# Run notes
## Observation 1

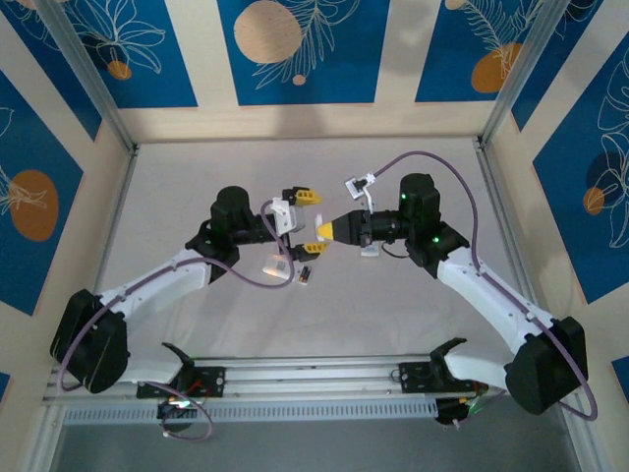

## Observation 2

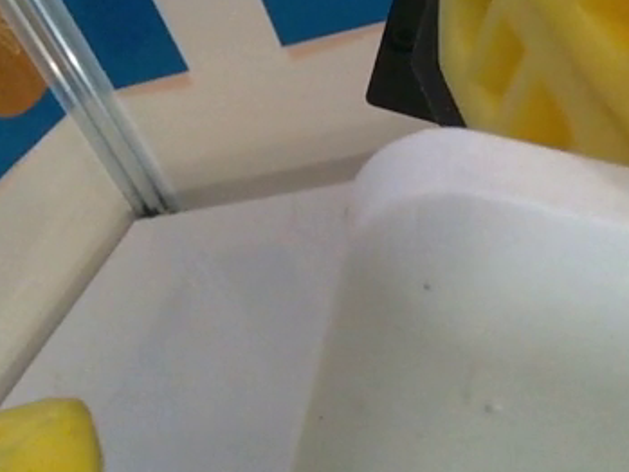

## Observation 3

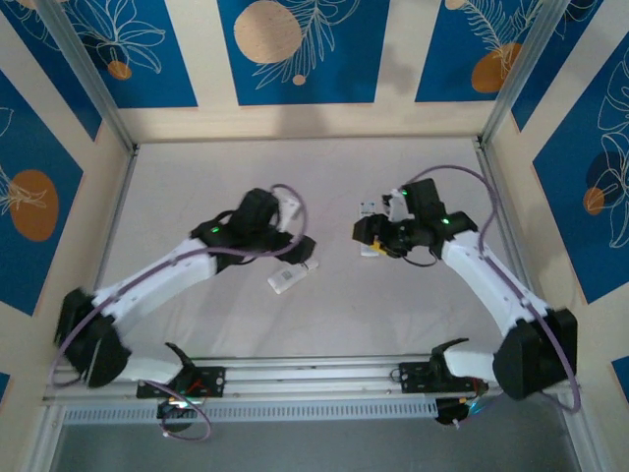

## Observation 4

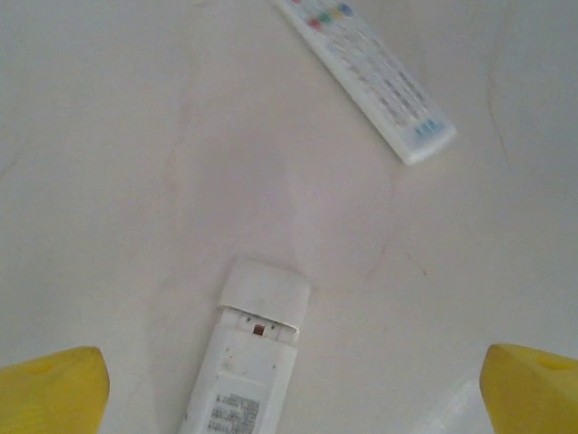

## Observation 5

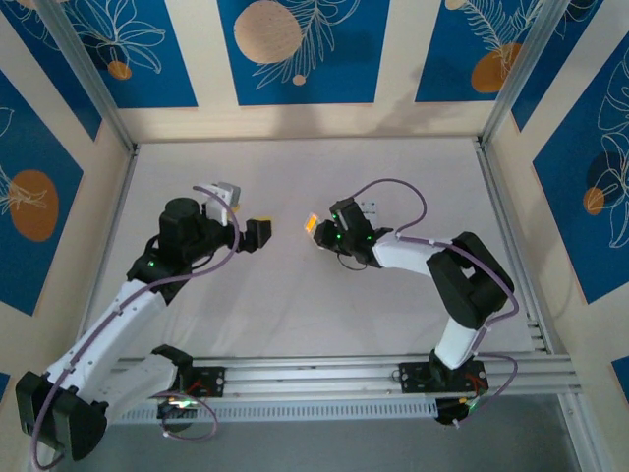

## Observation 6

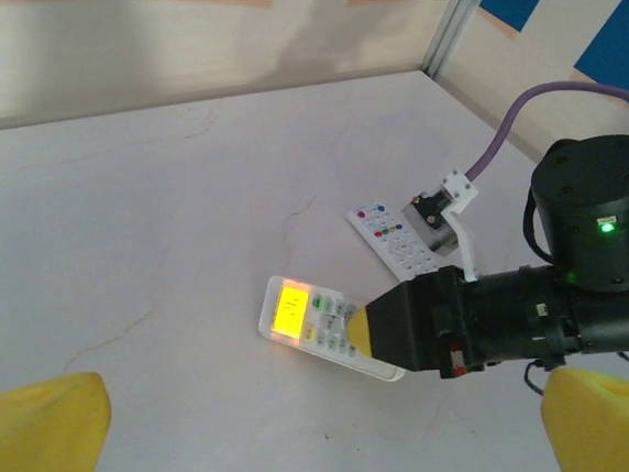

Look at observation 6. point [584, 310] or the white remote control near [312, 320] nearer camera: point [584, 310]
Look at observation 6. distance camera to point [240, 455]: 31 cm
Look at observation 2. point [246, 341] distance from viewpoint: 58 cm
